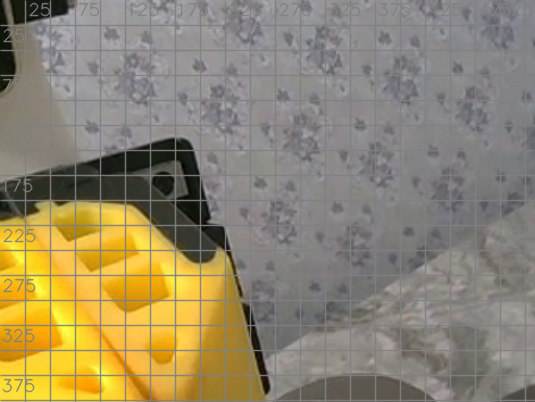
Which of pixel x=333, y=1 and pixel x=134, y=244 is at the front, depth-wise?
pixel x=134, y=244

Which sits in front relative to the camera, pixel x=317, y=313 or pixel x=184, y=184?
pixel x=184, y=184

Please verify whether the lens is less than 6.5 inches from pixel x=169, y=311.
yes

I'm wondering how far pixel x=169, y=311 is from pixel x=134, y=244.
1.0 inches

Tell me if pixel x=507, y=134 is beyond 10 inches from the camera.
yes

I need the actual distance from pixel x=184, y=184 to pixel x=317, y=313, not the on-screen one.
25.1 inches

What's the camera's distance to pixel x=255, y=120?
29.2 inches

